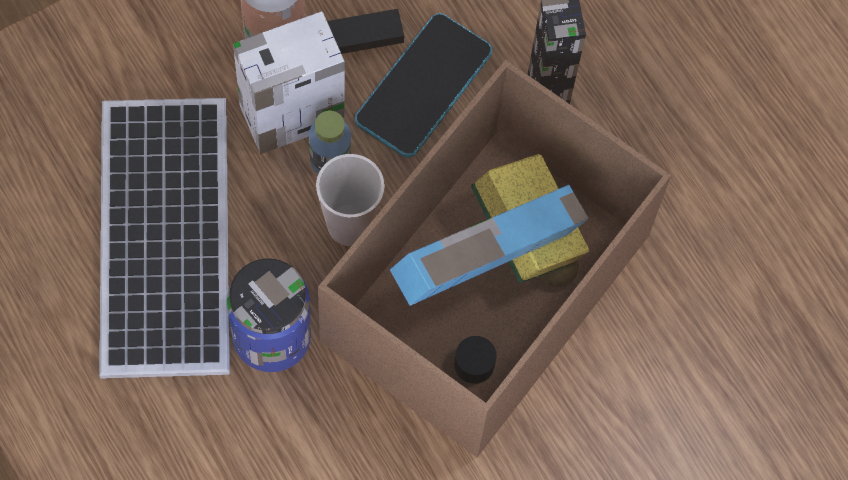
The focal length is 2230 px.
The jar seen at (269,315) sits 2.1 metres from the camera.
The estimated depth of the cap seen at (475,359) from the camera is 2.2 metres.
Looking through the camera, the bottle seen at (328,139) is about 2.3 metres away.
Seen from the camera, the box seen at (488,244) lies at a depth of 2.1 metres.
